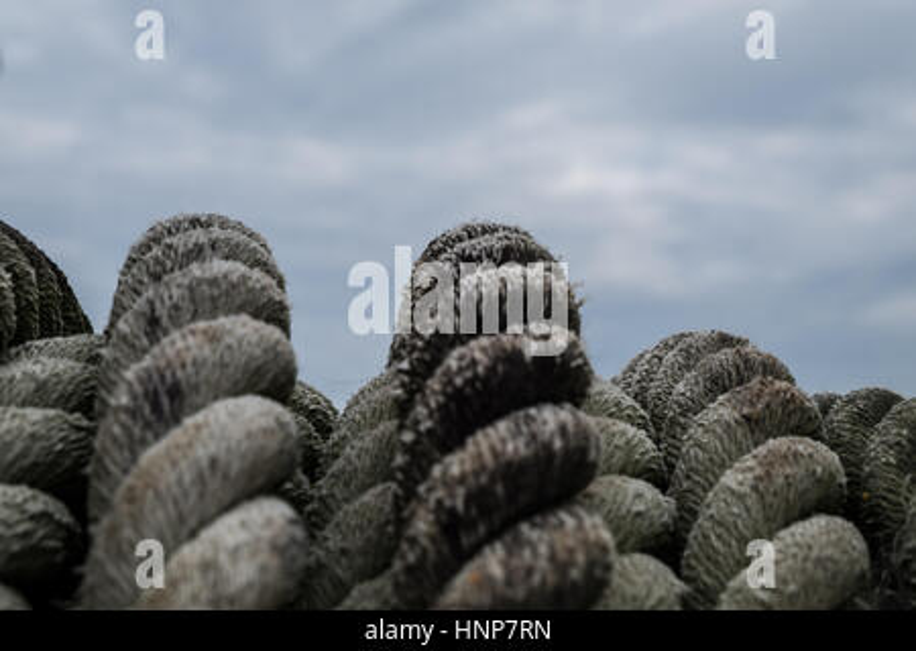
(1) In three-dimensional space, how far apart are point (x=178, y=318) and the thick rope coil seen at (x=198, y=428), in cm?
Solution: 9.9cm.
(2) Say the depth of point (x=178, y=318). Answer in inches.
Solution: 35.7in.
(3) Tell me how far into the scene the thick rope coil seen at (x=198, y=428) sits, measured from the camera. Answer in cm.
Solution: 82.6cm.
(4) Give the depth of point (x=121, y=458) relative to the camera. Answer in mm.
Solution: 849mm.
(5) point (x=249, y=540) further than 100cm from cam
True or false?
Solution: False.
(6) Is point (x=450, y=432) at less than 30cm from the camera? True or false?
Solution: False.
